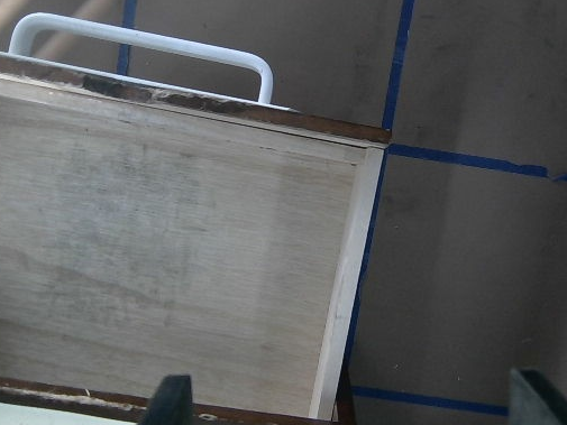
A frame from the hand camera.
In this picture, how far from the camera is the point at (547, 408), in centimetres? 12.1 cm
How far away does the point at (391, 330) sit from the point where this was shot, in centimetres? 49.8 cm
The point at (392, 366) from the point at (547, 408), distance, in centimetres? 39.9 cm
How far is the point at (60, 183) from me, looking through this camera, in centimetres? 37.0 cm
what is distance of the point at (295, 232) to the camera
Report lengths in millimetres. 369 mm
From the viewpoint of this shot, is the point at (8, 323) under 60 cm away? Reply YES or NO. YES
